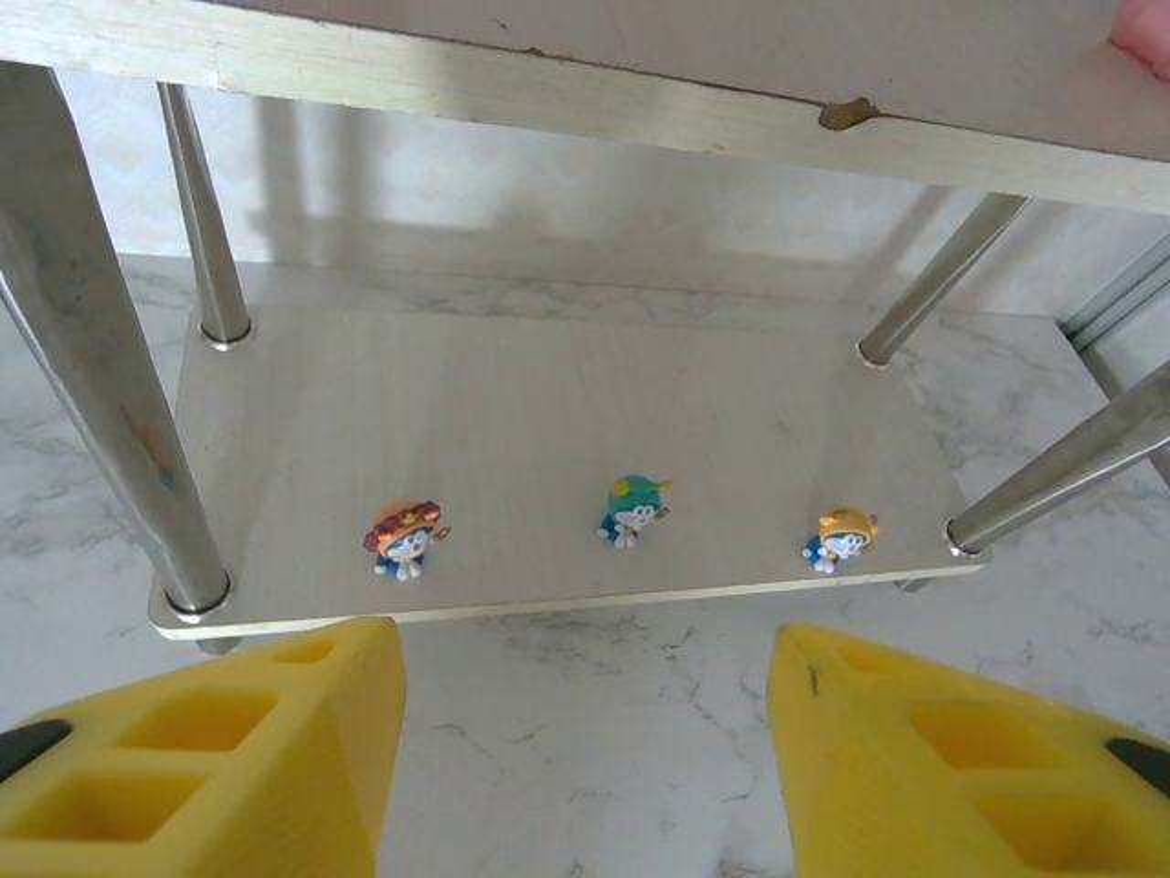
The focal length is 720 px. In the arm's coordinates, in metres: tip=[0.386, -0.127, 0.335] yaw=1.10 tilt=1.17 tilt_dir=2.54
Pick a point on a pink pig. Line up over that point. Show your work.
Pink pig: at (1139, 32)
Spot straight below the gripper: (404, 873)
Gap right in the image ≈ 0.169 m
Gap up in the image ≈ 0.206 m
Image right, in the arm's axes = (cos(yaw), sin(yaw)) = (cos(1.10), sin(1.10)) = (0.454, 0.891)
Image up, in the arm's axes = (-sin(yaw), cos(yaw)) = (-0.891, 0.454)
Move = gap right × image right + gap up × image up = 0.169 × (0.454, 0.891) + 0.206 × (-0.891, 0.454) = (-0.107, 0.244) m
Target = tip + move = (0.386, -0.127) + (-0.107, 0.244) = (0.279, 0.117) m
Length of the move = √((-0.107)² + 0.244²) = 0.266 m
Lined up already (within 0.02 m)? 0.266 ≥ 0.02, so no
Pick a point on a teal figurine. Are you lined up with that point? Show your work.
Teal figurine: at (635, 503)
Spot straight below the gripper: (404, 873)
Gap right in the image ≈ 0.086 m
Gap up in the image ≈ 0.163 m
Image right, in the arm's axes = (cos(yaw), sin(yaw)) = (cos(1.10), sin(1.10)) = (0.454, 0.891)
Image up, in the arm's axes = (-sin(yaw), cos(yaw)) = (-0.891, 0.454)
Move = gap right × image right + gap up × image up = 0.086 × (0.454, 0.891) + 0.163 × (-0.891, 0.454) = (-0.106, 0.151) m
Target = tip + move = (0.386, -0.127) + (-0.106, 0.151) = (0.280, 0.024) m
Length of the move = √((-0.106)² + 0.151²) = 0.184 m
Lined up (within 0.02 m)? 0.184 ≥ 0.02, so no
